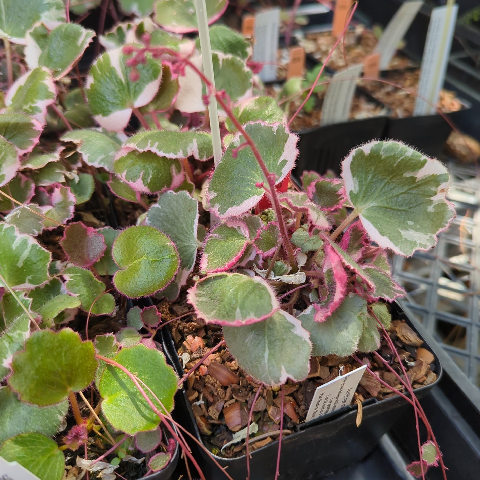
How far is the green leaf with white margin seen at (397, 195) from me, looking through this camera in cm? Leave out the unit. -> 24.8
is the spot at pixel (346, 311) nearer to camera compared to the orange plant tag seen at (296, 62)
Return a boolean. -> True
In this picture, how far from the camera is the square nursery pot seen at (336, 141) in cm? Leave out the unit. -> 39.9
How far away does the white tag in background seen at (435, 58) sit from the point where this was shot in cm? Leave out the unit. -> 36.9
